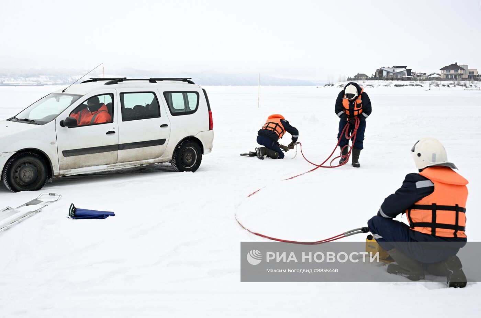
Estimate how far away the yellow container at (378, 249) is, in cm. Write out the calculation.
Endpoints: (367, 235), (392, 262)
Physical span ~ 36.2 cm
Span in pixels = sqrt((392 - 367)**2 + (262 - 235)**2) = 37 px
Focal length ~ 430 px
Depth = focal length * physical span / span in pixels = 430 * 36.2 / 37 = 420.7 cm
